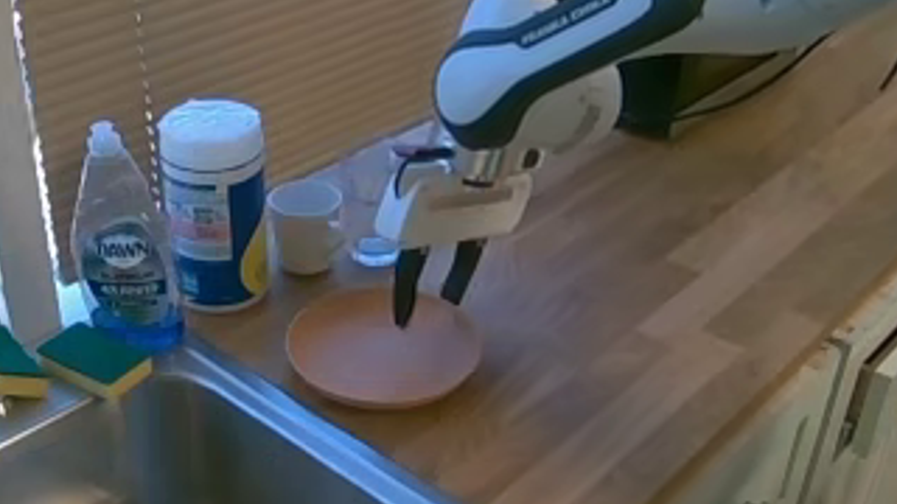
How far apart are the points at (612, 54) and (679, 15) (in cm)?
5.7
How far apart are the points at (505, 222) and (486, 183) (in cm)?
9.2
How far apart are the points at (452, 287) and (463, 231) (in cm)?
8.7
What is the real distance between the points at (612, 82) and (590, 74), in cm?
12.2
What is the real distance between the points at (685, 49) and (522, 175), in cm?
31.6
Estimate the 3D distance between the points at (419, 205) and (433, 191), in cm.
2.0
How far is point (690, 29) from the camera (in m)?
0.816
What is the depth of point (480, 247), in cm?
117.0
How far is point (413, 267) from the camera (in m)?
1.100
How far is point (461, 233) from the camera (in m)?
1.121
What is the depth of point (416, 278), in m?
1.112
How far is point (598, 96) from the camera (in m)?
0.970
